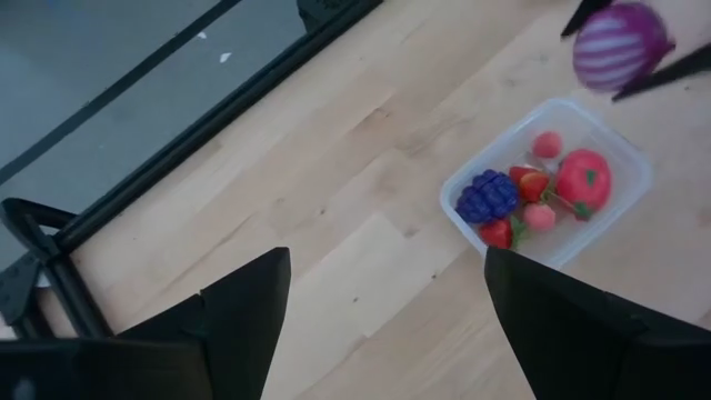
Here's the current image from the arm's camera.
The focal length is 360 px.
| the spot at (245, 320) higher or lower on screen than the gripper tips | Lower. |
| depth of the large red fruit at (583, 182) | 33.2 centimeters. |
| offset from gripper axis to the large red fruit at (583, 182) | Right: 19.9 centimeters / down: 4.0 centimeters. |
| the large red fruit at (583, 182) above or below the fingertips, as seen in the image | Above. |
